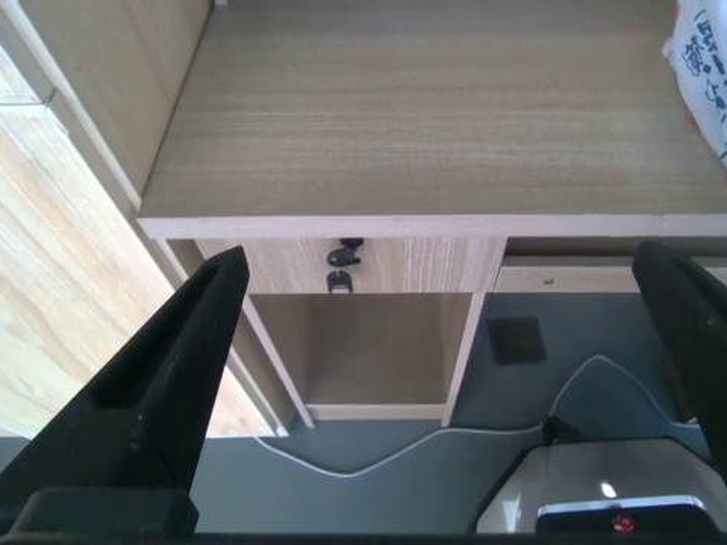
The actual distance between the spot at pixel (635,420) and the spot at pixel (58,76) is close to 1.096 m.
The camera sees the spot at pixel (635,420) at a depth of 0.994 m.
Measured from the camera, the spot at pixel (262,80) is 0.517 m away.
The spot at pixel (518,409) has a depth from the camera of 1.020 m.
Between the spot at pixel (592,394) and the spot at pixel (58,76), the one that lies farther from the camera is the spot at pixel (592,394).
